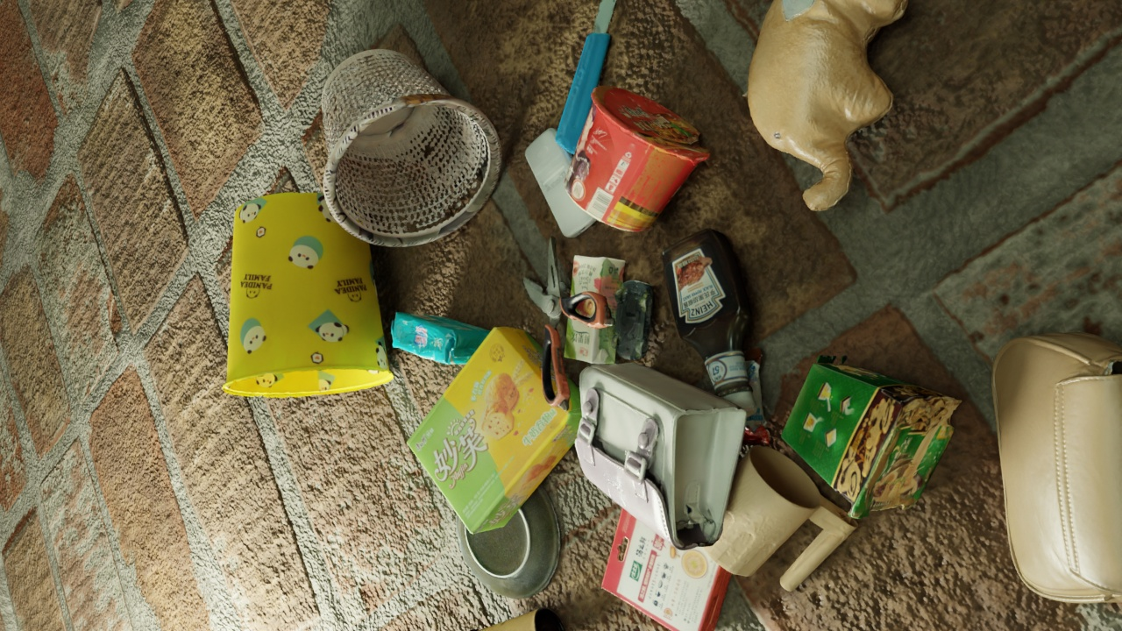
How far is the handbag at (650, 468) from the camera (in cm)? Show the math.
Edges: (675, 379), (675, 547)
Actual size ≈ 17.4 cm
Apparent size = 547 − 379 = 168 px
Focal length ≈ 800 px
Depth = focal length × actual size / apparent size = 800 × 17.4 / 168 = 82.9 cm
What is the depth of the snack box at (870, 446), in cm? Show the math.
Edges: (792, 409), (936, 467)
Actual size ≈ 14.1 cm
Apparent size = √((936 − 792)² + (467 − 409)²) = 155 px
Depth = focal length × actual size / apparent size = 800 × 14.1 / 155 = 72.8 cm
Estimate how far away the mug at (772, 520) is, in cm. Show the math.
Edges: (740, 461), (831, 554)
Actual size ≈ 12.9 cm
Apparent size = √((831 − 740)² + (554 − 461)²) = 130 px
Depth = focal length × actual size / apparent size = 800 × 12.9 / 130 = 79.4 cm
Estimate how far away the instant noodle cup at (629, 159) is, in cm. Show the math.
Edges: (660, 104), (607, 225)
Actual size ≈ 14.2 cm
Apparent size = √((660 − 607)² + (225 − 104)²) = 132 px
Depth = focal length × actual size / apparent size = 800 × 14.2 / 132 = 86.1 cm
